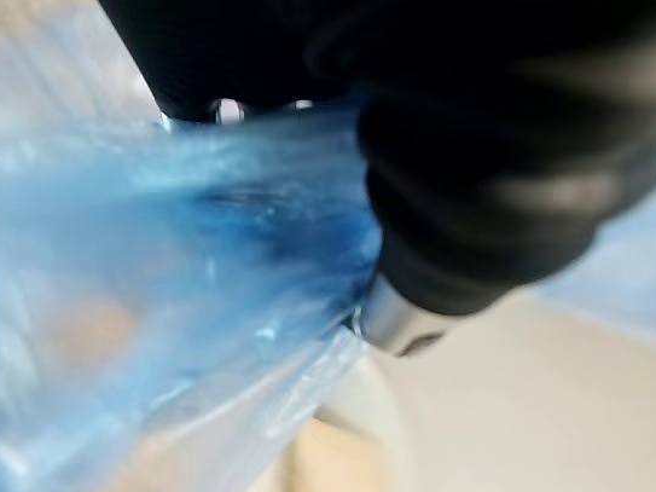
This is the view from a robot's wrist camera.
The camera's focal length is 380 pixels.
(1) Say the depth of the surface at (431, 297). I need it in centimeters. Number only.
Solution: 7.7
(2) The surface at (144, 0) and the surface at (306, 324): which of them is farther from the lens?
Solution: surface at (306, 324)
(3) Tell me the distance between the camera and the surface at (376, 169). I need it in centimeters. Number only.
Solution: 7.2
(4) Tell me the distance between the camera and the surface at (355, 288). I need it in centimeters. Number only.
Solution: 10.9
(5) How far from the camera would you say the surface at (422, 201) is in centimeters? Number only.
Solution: 6.5
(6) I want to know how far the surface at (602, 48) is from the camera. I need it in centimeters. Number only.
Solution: 4.7
